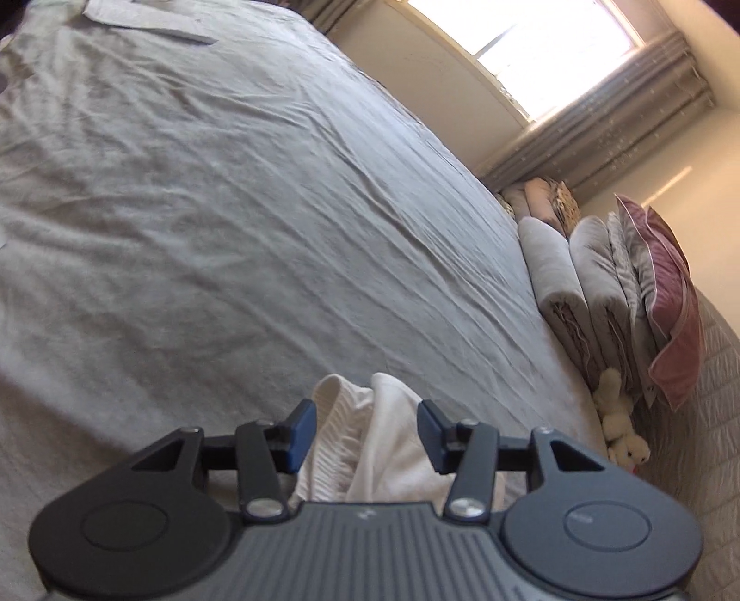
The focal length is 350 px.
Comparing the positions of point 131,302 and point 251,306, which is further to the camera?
point 251,306

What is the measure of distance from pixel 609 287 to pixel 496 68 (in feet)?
6.802

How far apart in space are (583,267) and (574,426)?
547 mm

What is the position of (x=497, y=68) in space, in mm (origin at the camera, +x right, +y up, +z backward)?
(959, 1868, -1863)

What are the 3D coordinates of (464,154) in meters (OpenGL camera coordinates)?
(0.717, 1.237, -2.218)

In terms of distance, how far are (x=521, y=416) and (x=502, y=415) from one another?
62 millimetres

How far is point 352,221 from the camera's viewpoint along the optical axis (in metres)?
0.395

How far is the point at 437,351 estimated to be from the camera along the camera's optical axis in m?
0.375

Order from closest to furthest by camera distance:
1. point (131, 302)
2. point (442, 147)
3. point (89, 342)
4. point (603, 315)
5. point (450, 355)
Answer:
point (89, 342), point (131, 302), point (450, 355), point (603, 315), point (442, 147)

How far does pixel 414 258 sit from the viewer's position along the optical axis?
0.459 meters

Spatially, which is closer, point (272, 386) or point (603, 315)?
point (272, 386)

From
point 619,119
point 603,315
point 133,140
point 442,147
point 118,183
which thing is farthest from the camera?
point 619,119

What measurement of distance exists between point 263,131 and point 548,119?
7.494ft

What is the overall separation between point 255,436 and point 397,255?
1.201 feet

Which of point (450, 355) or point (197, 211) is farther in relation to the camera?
point (450, 355)

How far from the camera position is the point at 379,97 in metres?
1.015

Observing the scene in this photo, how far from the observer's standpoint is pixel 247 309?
225mm

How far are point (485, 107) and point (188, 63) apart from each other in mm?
2300

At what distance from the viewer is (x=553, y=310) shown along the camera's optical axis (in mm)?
849

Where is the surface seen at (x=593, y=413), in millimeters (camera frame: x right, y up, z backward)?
(623, -241, -774)

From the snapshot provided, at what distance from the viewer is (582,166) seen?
199.3 centimetres

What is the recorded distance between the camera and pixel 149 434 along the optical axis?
14.0 centimetres

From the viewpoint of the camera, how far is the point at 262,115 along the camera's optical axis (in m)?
0.387
